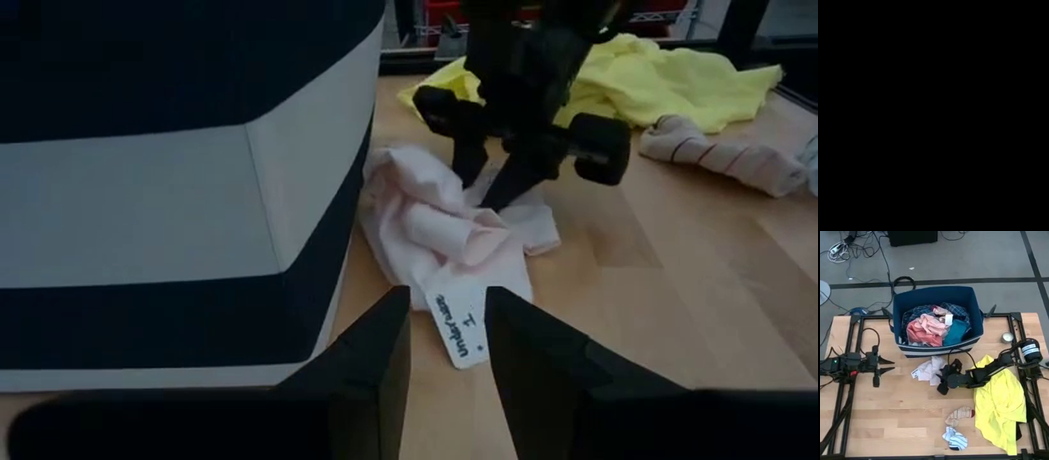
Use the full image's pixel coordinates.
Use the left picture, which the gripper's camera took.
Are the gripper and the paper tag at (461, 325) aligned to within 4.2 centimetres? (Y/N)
N

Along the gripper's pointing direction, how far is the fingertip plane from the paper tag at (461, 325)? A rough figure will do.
around 12 centimetres

